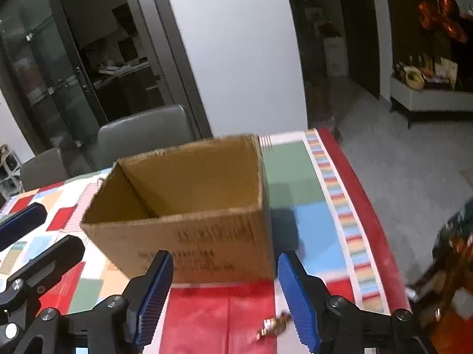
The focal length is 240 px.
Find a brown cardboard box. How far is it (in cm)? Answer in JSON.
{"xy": [195, 200], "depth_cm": 41.9}
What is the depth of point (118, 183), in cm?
36.8
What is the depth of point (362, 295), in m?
0.258
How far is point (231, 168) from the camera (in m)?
0.365
